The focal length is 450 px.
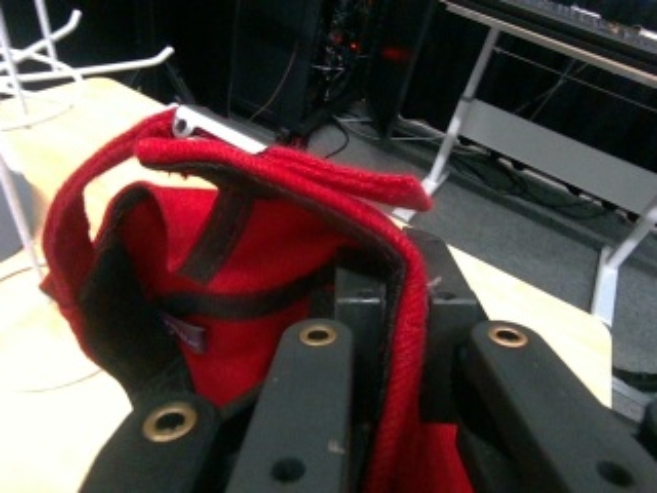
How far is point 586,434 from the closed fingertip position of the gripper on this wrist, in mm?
66

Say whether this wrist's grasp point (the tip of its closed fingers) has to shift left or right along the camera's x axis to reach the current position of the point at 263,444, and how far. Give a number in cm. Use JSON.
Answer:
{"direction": "left", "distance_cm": 2.0}

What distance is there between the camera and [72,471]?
0.292 m

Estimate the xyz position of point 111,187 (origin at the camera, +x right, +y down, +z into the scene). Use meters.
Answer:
(-0.245, -0.066, 0.512)

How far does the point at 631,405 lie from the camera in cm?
119.0

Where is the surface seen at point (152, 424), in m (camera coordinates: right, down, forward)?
(-0.022, 0.022, 0.056)

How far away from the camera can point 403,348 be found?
0.252ft

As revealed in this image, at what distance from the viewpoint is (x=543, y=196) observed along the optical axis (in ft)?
6.470

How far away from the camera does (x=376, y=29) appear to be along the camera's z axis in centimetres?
196.7

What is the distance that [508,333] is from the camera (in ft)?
0.234

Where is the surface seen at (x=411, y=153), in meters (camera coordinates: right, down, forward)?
(0.385, -0.431, 2.048)

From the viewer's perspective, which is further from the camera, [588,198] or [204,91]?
[588,198]

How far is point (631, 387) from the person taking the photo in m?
1.239

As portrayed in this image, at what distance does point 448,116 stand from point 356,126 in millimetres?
461

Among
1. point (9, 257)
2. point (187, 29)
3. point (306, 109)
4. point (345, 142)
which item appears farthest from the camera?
point (345, 142)

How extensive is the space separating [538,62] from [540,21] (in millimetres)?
933

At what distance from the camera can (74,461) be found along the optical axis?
296 millimetres

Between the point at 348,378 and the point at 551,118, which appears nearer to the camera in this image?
the point at 348,378

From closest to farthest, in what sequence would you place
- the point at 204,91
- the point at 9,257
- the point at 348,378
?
1. the point at 348,378
2. the point at 9,257
3. the point at 204,91

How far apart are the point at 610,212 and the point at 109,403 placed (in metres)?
2.215

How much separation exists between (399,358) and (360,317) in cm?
1.0

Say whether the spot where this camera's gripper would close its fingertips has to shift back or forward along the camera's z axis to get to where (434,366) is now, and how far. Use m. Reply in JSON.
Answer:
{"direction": "back", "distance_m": 0.031}

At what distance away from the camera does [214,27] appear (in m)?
1.487

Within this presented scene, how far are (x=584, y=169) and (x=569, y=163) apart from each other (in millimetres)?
53

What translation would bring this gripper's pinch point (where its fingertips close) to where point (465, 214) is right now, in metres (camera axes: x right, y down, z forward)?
(0.529, -0.132, 1.638)

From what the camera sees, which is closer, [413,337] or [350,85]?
[413,337]

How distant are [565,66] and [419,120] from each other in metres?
0.721
